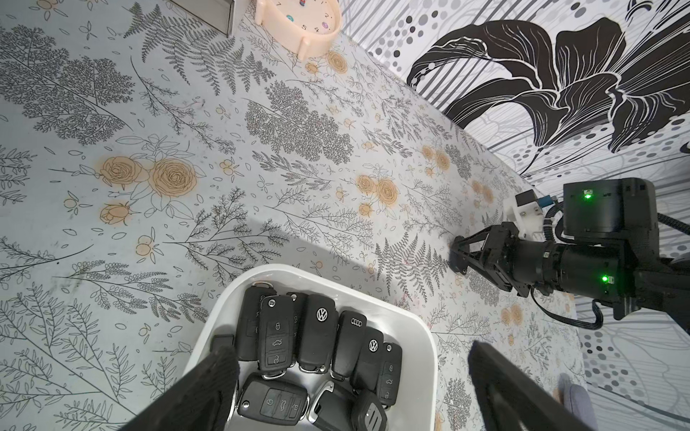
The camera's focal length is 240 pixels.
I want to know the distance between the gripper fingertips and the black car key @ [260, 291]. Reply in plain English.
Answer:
It measures 18.1 cm.
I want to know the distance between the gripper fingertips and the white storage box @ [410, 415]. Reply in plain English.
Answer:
It measures 26.8 cm.
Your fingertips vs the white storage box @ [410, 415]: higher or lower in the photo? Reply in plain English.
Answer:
The fingertips are higher in the photo.
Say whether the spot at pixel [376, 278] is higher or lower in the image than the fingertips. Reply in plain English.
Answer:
In the image, the spot at pixel [376, 278] appears higher than the fingertips.
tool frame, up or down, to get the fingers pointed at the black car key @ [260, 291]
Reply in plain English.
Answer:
Move the gripper down.
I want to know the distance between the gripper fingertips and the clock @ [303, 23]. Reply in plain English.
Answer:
It measures 41.3 cm.
